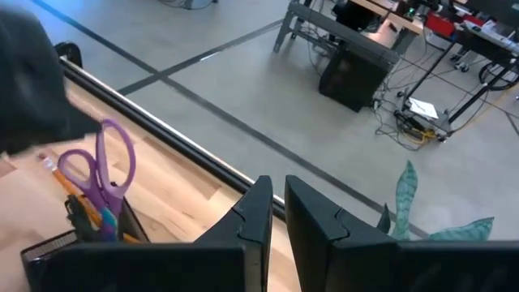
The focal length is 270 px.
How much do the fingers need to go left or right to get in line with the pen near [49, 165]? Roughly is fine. left 33cm
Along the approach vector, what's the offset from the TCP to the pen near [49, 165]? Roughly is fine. 27cm
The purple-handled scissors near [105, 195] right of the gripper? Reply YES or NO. NO
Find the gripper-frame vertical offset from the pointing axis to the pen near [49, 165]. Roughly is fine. down 11cm
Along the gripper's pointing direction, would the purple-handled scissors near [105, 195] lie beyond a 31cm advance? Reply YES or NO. NO
